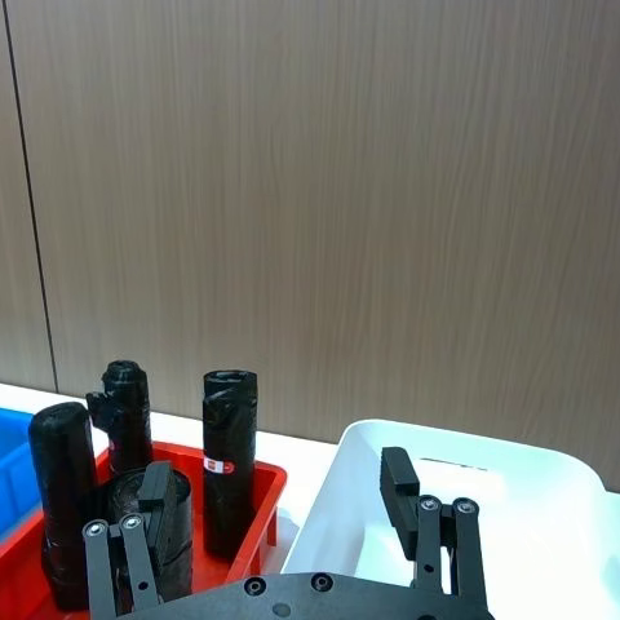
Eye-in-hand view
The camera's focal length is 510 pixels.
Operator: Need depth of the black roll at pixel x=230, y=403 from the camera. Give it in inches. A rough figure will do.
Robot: It's 16 inches away.
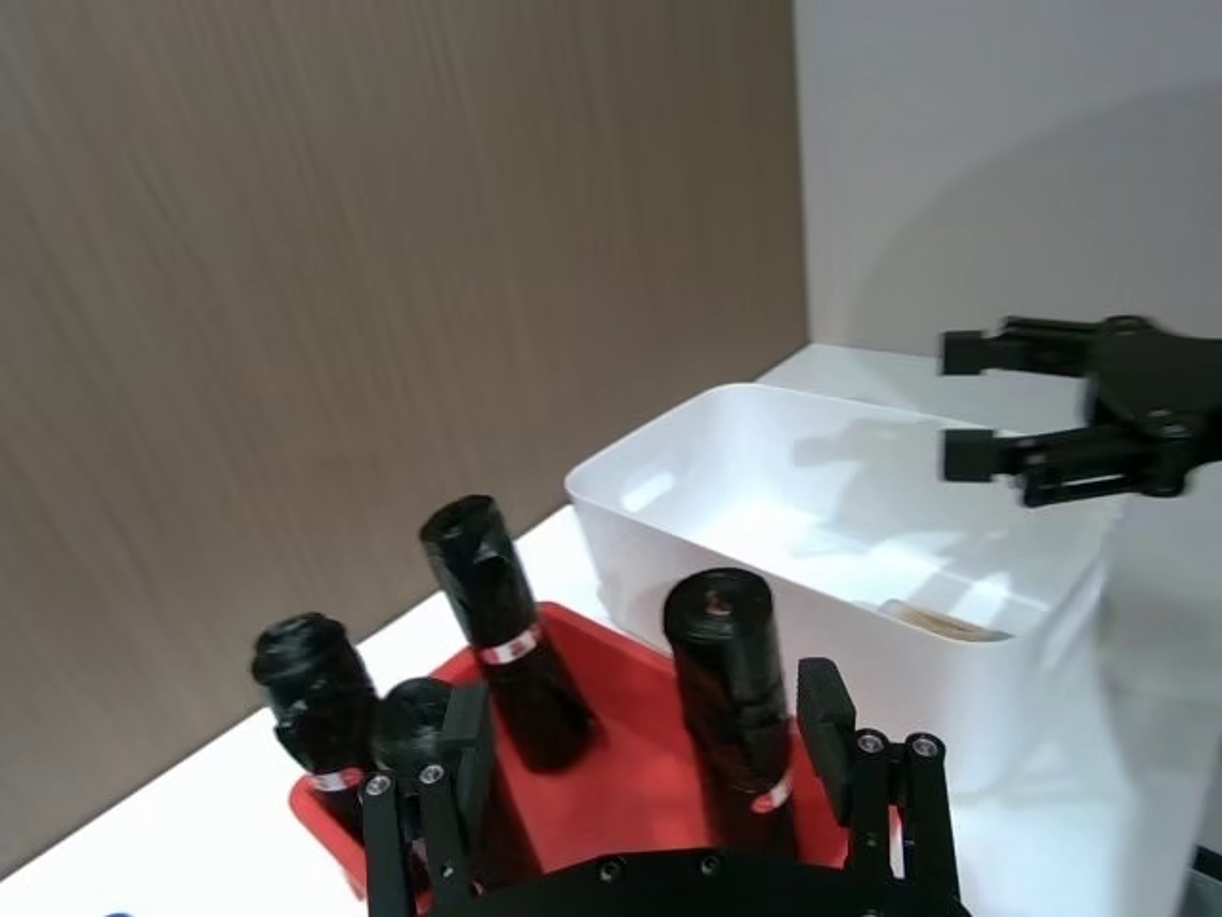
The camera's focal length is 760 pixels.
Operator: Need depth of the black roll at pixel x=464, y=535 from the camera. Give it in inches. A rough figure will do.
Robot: It's 15 inches away.
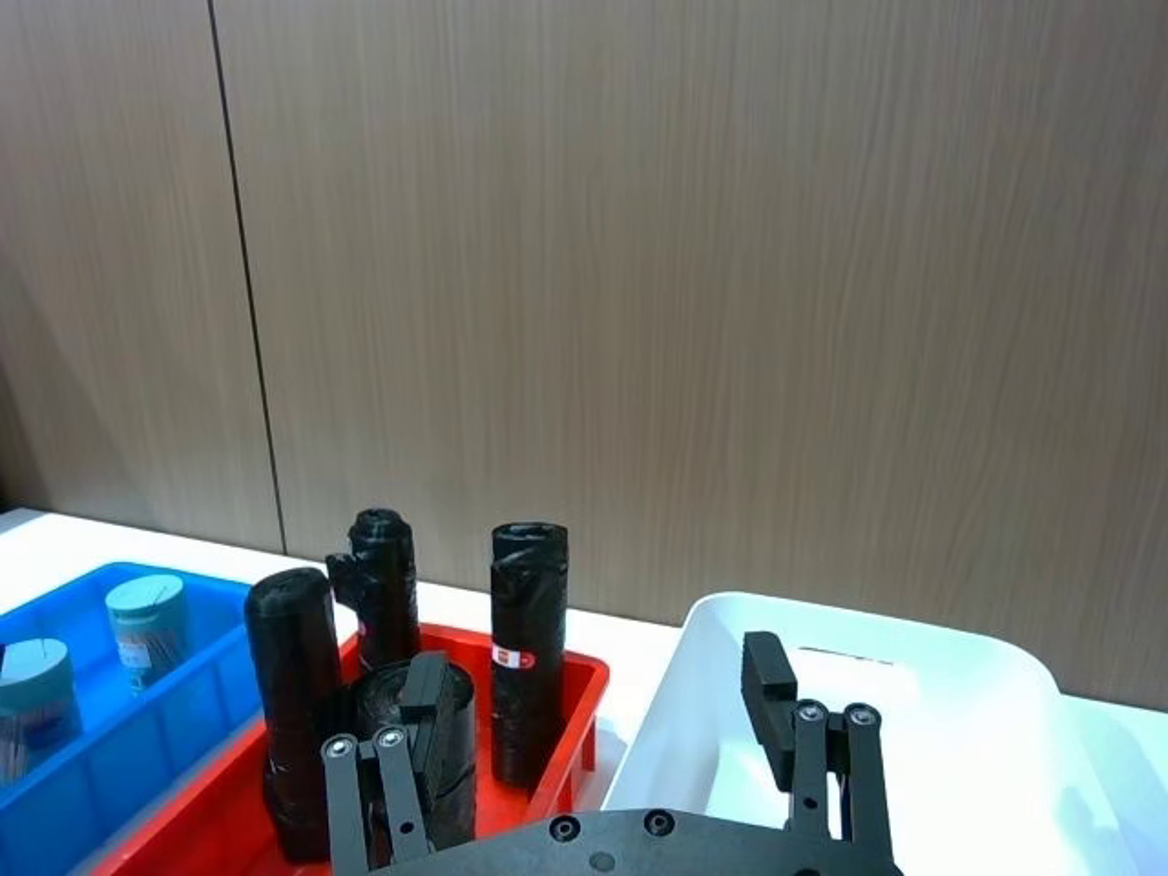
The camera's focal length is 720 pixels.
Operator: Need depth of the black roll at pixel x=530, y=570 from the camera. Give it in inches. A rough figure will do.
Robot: It's 16 inches away.
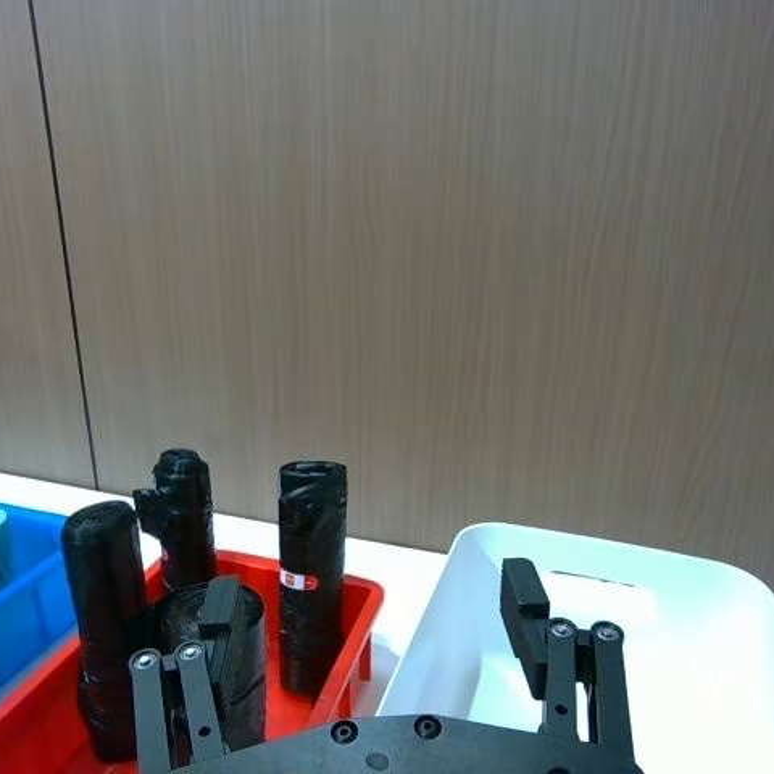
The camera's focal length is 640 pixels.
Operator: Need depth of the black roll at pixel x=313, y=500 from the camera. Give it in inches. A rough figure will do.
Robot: It's 16 inches away.
